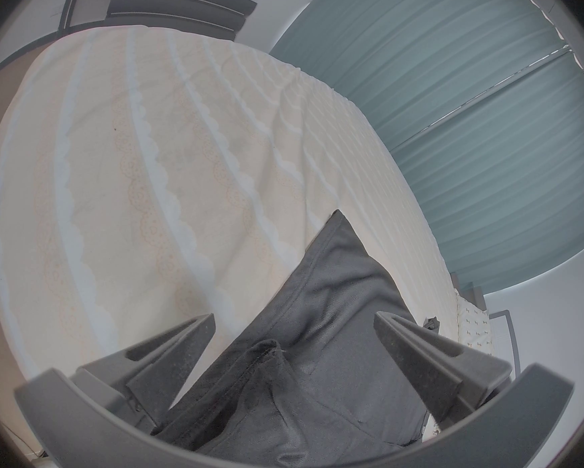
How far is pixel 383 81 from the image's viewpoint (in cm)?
102.2

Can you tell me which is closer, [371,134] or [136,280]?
[136,280]

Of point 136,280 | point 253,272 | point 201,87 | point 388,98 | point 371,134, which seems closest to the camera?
point 136,280

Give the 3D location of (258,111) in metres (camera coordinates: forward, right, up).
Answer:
(0.240, -0.053, 0.195)

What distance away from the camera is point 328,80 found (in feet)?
4.20

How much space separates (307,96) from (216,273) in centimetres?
52.8

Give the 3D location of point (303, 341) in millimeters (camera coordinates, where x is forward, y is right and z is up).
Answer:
(138, 10, -93)

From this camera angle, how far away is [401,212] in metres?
0.56

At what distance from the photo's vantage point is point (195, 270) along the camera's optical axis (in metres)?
0.12

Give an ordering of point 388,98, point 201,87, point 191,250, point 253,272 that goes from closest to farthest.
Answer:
point 191,250 → point 253,272 → point 201,87 → point 388,98

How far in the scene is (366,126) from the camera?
0.84 metres

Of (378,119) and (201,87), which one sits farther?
(378,119)

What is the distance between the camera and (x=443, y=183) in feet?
3.56

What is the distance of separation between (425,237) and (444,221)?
0.74 meters

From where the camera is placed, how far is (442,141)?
956 mm

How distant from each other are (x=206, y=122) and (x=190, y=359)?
22.1 centimetres

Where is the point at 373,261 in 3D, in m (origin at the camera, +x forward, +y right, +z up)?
(0.260, 0.129, -0.044)

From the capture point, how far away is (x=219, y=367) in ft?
0.32

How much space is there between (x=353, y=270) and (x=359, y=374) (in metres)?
0.13

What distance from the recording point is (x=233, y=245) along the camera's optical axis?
0.14m

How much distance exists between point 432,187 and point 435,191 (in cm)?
3.8

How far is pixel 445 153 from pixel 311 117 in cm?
132.3
